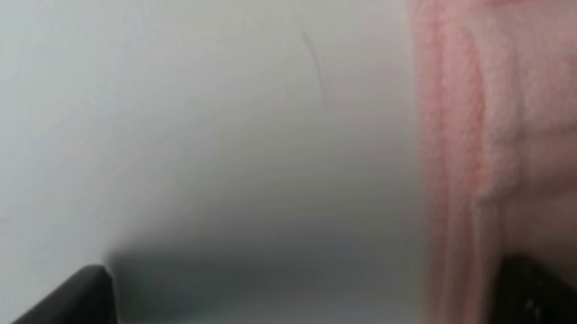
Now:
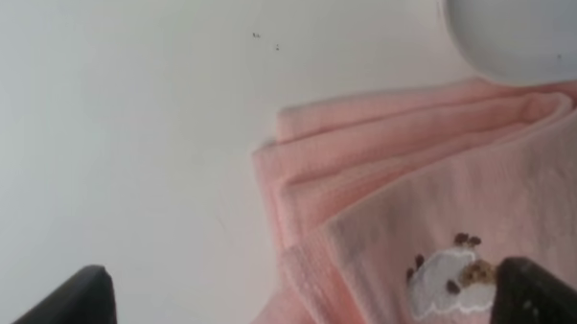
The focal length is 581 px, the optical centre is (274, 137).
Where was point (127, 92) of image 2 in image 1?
out of view
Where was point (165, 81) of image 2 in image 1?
out of view
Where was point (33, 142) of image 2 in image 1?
out of view
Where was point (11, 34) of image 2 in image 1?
out of view
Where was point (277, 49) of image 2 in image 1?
out of view
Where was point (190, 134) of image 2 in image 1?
out of view
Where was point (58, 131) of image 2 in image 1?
out of view
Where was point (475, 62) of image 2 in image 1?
out of view
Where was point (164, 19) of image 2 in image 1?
out of view
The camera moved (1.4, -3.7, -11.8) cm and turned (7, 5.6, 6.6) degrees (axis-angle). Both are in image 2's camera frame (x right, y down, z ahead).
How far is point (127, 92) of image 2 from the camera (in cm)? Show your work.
In image 1: out of view, so can't triangulate
Estimated depth ≈ 18.8 cm
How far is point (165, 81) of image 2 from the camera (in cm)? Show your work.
In image 1: out of view, so can't triangulate
Estimated depth ≈ 18.9 cm
